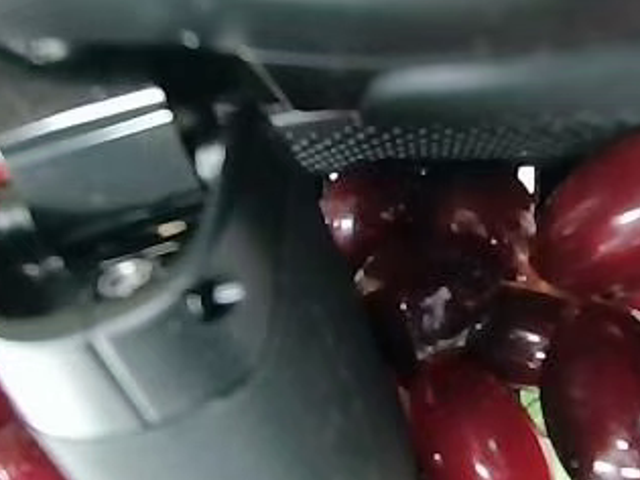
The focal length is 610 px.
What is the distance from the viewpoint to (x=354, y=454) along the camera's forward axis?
6.6cm

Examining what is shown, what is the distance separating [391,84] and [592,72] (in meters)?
0.018

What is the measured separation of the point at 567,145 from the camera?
74mm

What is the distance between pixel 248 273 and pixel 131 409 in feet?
0.051

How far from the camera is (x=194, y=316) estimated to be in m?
0.051

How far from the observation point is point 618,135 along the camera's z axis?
0.249ft

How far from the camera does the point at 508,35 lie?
2.02 inches

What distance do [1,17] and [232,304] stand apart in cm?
2.7

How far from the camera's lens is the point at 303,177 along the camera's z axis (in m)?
0.066

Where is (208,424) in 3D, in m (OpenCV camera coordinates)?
(-0.010, 0.017, 0.055)

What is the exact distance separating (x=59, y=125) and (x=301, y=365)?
0.029 metres

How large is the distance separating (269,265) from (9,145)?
2.3cm

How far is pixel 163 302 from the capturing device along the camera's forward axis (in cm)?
5.0

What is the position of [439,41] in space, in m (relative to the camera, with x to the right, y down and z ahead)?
(0.010, -0.016, 0.052)

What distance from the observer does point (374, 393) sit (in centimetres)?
7.1

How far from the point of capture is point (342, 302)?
0.068 m

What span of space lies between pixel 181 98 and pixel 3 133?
1.5cm

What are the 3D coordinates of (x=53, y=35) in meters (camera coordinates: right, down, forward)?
(-0.020, -0.015, 0.054)
